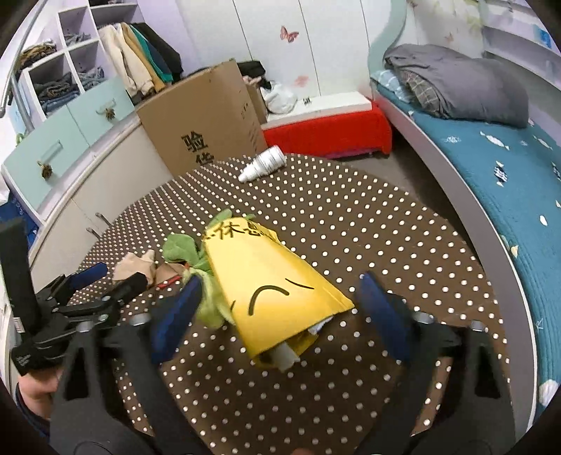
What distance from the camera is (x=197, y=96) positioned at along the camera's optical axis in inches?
28.61

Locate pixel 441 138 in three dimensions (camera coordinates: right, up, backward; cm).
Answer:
(65.3, 31.9, -66.8)

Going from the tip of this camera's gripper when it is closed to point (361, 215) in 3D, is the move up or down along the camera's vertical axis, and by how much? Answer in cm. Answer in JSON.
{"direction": "up", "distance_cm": 3.7}

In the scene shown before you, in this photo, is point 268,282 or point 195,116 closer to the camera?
point 268,282

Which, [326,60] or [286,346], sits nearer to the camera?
[286,346]

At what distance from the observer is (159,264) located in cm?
20.6

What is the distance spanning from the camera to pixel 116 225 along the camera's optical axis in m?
0.294

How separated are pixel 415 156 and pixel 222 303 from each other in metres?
1.552

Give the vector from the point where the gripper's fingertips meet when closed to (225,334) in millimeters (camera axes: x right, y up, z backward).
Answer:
(-43, -52, -10)

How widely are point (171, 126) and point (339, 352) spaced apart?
3.321 ft

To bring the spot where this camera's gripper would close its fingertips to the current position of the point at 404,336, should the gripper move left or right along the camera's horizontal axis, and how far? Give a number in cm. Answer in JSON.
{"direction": "right", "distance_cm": 4.7}

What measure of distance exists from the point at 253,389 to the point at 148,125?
106.3 centimetres

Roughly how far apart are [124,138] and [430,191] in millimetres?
1595

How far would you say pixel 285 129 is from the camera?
1210 millimetres

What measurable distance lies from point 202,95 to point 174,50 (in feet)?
2.561

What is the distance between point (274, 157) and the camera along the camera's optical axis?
245 millimetres

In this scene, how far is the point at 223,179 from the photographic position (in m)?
0.281

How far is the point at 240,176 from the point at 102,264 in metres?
0.210

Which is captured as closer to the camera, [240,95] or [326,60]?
[240,95]

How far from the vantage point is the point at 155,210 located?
28.2cm

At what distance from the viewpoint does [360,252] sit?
157 mm

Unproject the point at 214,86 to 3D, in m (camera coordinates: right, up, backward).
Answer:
(-0.265, 0.502, -0.705)

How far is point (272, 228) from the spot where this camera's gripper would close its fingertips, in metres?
0.074

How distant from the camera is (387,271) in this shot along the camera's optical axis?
14.0 centimetres

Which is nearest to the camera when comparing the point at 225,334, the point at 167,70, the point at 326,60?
the point at 225,334

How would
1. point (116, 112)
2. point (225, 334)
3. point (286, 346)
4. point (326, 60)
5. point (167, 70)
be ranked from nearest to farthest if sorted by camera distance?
point (286, 346), point (225, 334), point (116, 112), point (167, 70), point (326, 60)

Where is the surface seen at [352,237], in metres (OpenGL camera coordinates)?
(0.057, -0.018, -0.168)
